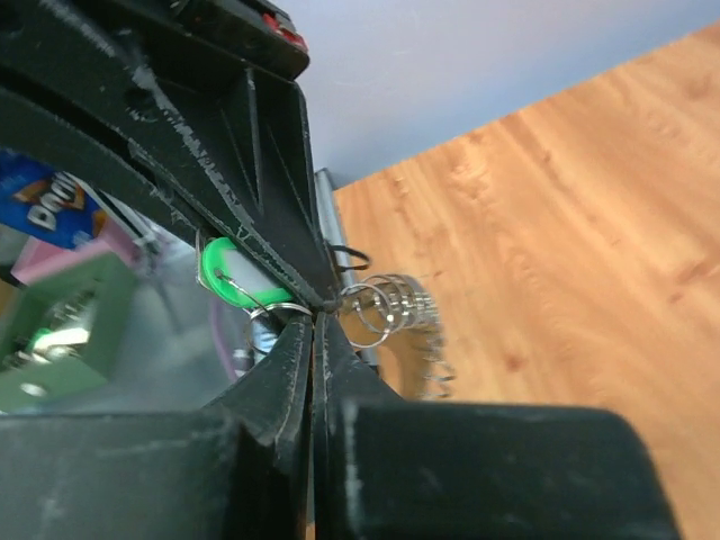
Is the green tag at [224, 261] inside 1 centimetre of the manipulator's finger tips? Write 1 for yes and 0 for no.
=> 0
